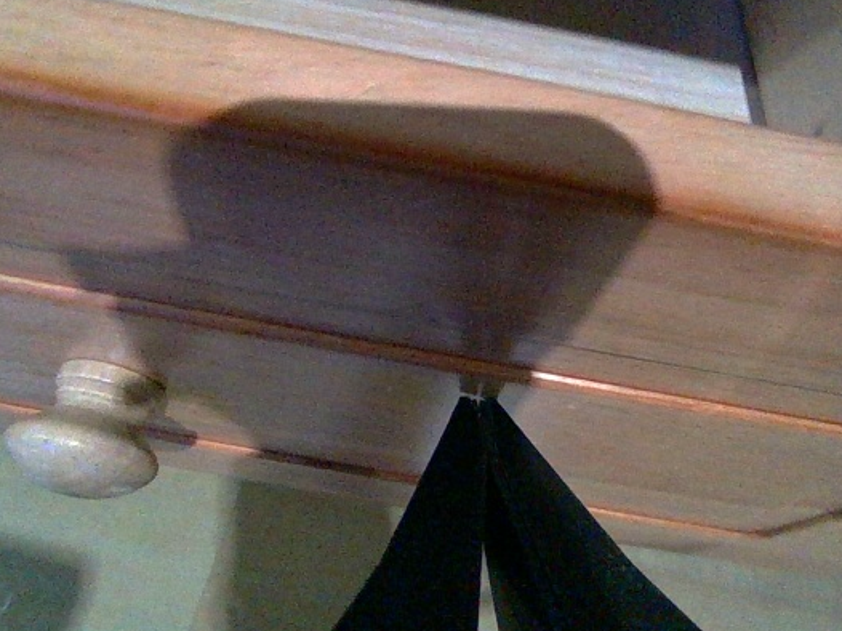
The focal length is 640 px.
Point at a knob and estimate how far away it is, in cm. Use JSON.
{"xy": [85, 447], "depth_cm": 10.1}
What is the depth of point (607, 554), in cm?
6.8
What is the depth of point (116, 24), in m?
0.061
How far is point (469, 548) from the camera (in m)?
0.069
